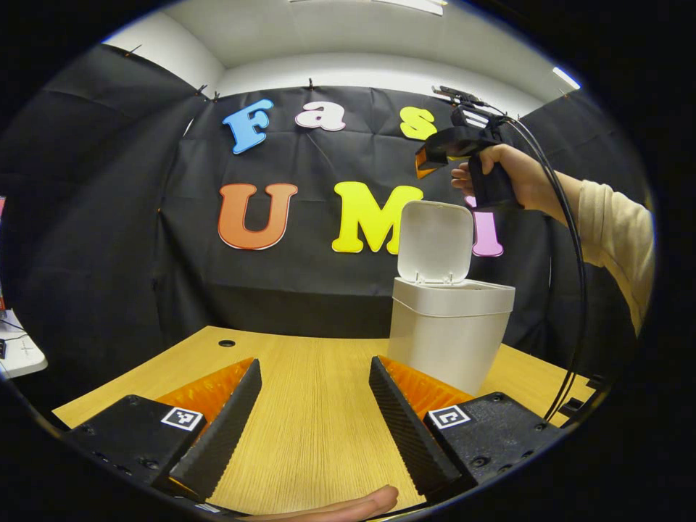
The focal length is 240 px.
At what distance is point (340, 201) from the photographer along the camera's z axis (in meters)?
0.824

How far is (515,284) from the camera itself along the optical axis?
831 millimetres

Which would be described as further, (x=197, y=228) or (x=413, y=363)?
(x=197, y=228)

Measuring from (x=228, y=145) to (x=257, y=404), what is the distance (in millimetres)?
1013

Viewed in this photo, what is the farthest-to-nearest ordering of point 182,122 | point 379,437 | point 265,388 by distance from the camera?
1. point 182,122
2. point 265,388
3. point 379,437

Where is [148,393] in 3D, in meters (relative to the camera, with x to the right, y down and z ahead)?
(-0.362, 0.285, 0.238)

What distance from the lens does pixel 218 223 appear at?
73.7 cm

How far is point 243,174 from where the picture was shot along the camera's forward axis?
0.770 m

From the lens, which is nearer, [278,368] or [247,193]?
[278,368]

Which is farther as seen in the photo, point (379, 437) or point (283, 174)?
point (283, 174)

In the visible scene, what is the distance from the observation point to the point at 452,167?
2.978 feet

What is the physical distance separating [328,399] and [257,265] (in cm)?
54.9

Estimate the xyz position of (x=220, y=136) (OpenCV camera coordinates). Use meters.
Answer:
(-0.525, -0.619, 0.748)

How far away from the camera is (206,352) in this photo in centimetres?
48.4

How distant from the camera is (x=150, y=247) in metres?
0.620

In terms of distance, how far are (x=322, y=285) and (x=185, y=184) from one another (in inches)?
27.45

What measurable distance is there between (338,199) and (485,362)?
0.735 m

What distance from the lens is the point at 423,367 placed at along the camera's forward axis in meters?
0.313

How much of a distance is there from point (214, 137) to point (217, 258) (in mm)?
610

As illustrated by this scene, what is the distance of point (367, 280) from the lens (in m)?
0.799

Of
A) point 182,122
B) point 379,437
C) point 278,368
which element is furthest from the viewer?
point 182,122

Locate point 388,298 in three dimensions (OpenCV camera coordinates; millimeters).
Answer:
(141, 145, 785)

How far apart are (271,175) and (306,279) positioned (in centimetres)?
47.0
